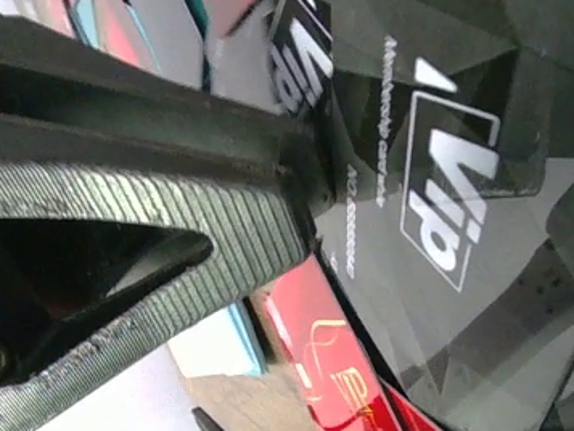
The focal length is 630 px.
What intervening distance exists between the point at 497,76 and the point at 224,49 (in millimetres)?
90

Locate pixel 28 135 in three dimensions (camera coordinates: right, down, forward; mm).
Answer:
(-39, -12, 103)

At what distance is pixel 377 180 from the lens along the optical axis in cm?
10.1

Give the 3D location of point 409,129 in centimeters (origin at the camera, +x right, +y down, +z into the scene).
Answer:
(1.7, -1.2, 8.6)

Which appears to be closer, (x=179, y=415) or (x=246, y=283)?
(x=246, y=283)

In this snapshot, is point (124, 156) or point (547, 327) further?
point (124, 156)

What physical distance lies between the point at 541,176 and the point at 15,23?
0.377ft

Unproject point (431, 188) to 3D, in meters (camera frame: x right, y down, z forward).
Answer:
(0.020, -0.004, 0.086)

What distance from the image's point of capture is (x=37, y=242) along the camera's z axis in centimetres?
13.6

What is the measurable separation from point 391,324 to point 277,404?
0.174m

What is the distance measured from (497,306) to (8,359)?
0.297 feet

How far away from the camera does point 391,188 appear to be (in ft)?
0.318

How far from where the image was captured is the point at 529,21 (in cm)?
5.9

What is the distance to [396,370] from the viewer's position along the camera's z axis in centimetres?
12.6

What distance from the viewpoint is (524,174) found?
2.65 inches

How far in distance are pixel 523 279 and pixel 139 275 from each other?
89 mm

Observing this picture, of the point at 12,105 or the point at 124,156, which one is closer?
the point at 124,156

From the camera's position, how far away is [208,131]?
11.5 centimetres

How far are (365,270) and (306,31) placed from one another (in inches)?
1.77

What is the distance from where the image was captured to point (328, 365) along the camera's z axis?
0.172 m

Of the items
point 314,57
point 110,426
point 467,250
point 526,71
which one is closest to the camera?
point 526,71

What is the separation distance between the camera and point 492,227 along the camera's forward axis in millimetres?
76

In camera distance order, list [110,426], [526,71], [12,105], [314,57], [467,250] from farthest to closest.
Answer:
[110,426] > [12,105] > [314,57] > [467,250] > [526,71]
